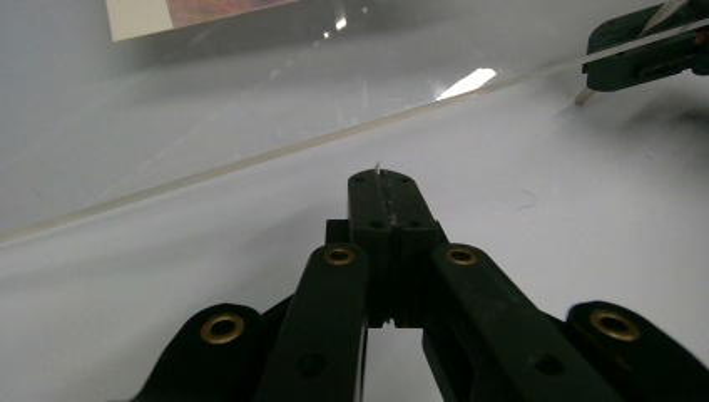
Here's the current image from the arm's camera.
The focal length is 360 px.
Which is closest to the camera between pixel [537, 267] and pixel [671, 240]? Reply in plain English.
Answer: Pixel [537, 267] is closest.
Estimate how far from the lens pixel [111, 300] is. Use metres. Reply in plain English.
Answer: I'd say 0.114 meters.
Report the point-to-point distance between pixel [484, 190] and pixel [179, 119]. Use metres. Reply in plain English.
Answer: Looks like 0.139 meters.
